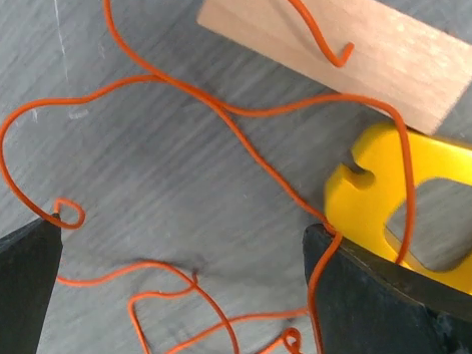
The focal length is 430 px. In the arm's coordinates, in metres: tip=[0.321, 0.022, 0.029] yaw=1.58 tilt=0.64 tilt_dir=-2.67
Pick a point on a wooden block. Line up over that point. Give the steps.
Wooden block: at (412, 66)
Spot straight below the gripper: (194, 214)
Error right in the picture ≈ 0.065 m
Error up in the picture ≈ 0.056 m
Picture right, in the arm's axes = (cos(yaw), sin(yaw)) = (cos(1.58), sin(1.58)) = (-0.009, 1.000)
Picture up, in the arm's axes = (-sin(yaw), cos(yaw)) = (-1.000, -0.009)
Move = error right × picture right + error up × picture up = 0.065 × (-0.009, 1.000) + 0.056 × (-1.000, -0.009) = (-0.057, 0.064) m
Target = tip + move = (0.321, 0.022) + (-0.057, 0.064) = (0.264, 0.086) m
Length of the move = √((-0.057)² + 0.064²) = 0.086 m
Lined up before the move (within 0.02 m)? 0.086 ≥ 0.02, so no
